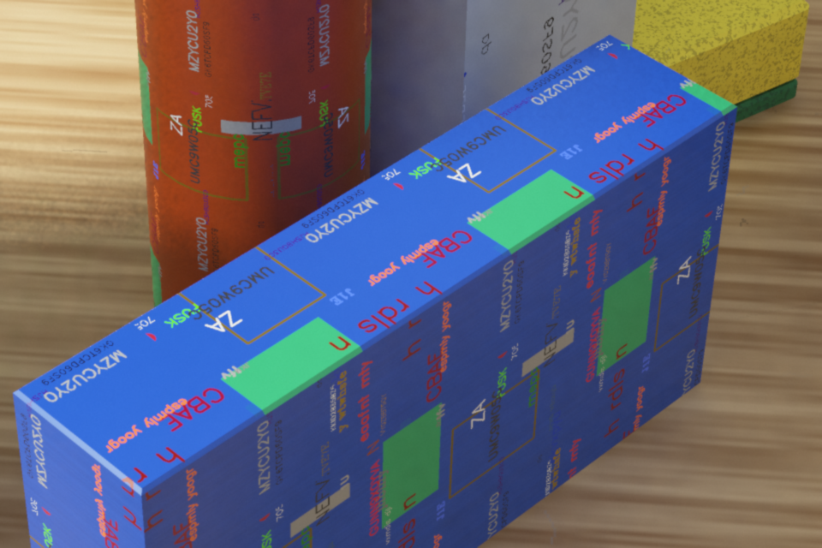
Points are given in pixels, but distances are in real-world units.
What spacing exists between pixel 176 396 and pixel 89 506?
0.027 meters

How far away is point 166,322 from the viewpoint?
482mm

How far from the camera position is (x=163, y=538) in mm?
460

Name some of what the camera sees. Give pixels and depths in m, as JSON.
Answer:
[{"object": "box", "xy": [409, 337], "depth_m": 0.489}]

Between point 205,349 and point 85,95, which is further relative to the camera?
point 85,95

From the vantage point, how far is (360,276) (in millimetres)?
494

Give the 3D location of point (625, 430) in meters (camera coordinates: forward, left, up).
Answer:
(0.579, -0.050, -0.037)

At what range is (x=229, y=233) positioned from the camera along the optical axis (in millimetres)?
563

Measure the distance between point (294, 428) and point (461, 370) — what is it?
49mm

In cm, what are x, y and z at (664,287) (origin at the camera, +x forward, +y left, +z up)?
(55.8, -5.8, -0.3)

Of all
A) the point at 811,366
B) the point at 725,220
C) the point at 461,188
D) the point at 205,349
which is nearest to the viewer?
the point at 205,349

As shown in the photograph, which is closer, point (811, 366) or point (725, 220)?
point (811, 366)

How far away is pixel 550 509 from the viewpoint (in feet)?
1.848

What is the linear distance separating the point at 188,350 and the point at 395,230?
5.5 cm

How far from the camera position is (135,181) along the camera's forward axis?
0.651 metres

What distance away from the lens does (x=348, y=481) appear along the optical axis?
1.635 ft

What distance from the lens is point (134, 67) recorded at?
0.690 meters

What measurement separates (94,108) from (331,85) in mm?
148
